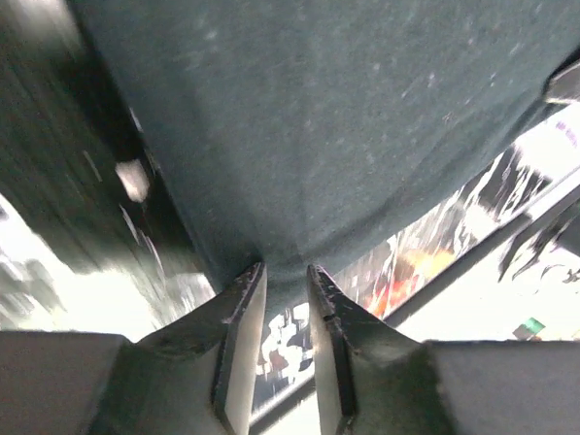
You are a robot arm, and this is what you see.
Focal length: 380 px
- Check whether the distance from the camera to the surface at (260, 157) exceeds 91 millimetres. (yes/no)
- yes
- what is distance of the surface at (11, 88) to the camera
[millimetres] A rough figure will do. Say it as you would aloud.
- seventy-four millimetres
- Work out which of the surface at (439, 325) and the surface at (392, 204) is closer to the camera.
- the surface at (392, 204)
- Can you tell how far the surface at (220, 329) is from the camera? [millimetres] A rough figure will do. Say it as you would aloud.
- eighty-three millimetres
- Range to the surface at (204, 263)? [millimetres] A rough figure will do. Say it as you would aloud.
- one hundred thirty-three millimetres
- Find the real distance, not the image one, between the surface at (456, 246) and the surface at (392, 204). [millimetres] A rough figure will do. Say it as you would aloud.
- one hundred twenty-seven millimetres
